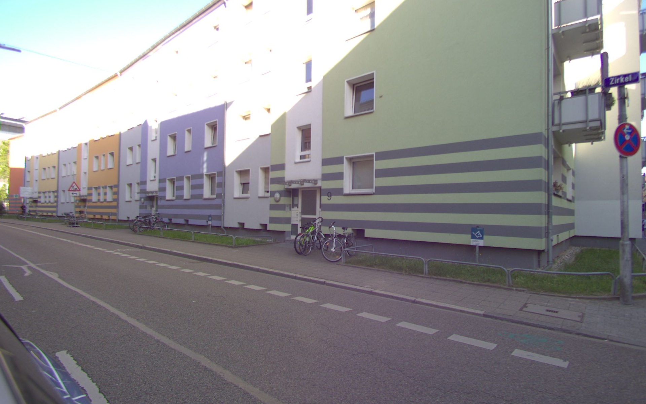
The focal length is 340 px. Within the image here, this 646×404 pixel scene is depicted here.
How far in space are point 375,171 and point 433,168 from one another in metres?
1.98

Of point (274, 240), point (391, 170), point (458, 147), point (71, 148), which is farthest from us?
point (71, 148)

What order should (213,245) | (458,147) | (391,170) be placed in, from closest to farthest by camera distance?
(458,147) < (391,170) < (213,245)

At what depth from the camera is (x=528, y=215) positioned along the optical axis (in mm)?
8277

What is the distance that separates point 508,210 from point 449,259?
2.07 m

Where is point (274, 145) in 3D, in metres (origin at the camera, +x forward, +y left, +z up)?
(14.67, 1.90, 2.36)

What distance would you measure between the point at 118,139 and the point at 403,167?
85.2ft

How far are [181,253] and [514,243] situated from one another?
10.4 metres

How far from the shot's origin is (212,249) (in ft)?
41.8

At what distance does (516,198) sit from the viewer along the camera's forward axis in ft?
27.7

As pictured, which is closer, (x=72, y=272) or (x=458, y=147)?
(x=72, y=272)

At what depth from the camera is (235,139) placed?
1665 cm

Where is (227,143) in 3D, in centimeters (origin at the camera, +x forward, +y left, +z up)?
(1707, 458, 282)

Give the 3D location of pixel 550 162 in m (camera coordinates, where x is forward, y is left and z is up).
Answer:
(8.73, -6.03, 0.97)

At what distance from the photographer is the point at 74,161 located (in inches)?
1357

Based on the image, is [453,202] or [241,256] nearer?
[453,202]

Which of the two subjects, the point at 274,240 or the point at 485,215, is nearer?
the point at 485,215

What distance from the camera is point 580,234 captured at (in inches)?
589

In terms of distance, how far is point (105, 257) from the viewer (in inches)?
435

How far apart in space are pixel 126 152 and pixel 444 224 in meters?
25.6

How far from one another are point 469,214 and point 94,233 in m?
20.9

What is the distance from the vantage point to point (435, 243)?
9845 mm

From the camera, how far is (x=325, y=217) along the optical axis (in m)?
12.6
